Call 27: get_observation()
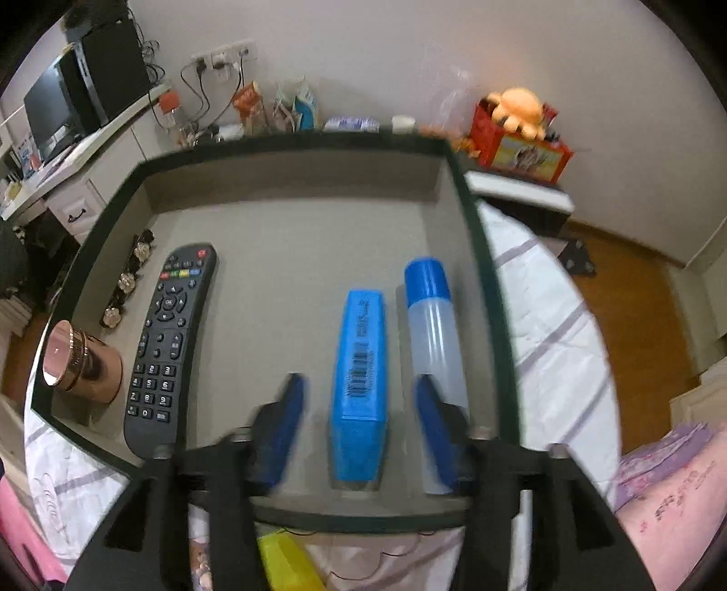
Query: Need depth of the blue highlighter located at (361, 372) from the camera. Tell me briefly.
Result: Roughly 0.135 meters from the viewpoint.
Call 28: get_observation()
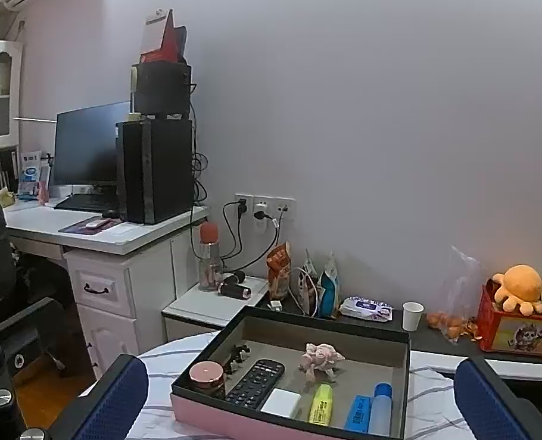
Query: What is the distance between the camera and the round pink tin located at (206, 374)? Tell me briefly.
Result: About 0.429 meters from the camera.
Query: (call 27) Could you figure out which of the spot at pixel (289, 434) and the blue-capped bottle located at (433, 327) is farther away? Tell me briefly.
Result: The blue-capped bottle located at (433, 327) is farther.
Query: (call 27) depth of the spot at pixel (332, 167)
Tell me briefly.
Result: Somewhere near 0.199 meters.
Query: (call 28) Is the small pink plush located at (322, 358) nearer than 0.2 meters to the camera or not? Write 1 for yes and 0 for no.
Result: 0
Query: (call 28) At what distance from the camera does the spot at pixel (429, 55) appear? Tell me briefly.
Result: Estimated at 1.123 meters.
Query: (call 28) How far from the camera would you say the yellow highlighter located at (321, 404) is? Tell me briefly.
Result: Approximately 0.423 meters.
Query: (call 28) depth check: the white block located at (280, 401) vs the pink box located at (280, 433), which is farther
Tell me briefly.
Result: Looks like the white block.
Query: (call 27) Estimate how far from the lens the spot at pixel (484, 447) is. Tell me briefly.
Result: Close to 0.070 meters.
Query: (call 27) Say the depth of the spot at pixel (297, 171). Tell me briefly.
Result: Approximately 0.200 meters.
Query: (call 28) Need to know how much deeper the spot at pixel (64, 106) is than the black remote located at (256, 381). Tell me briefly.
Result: That's about 1.275 meters.
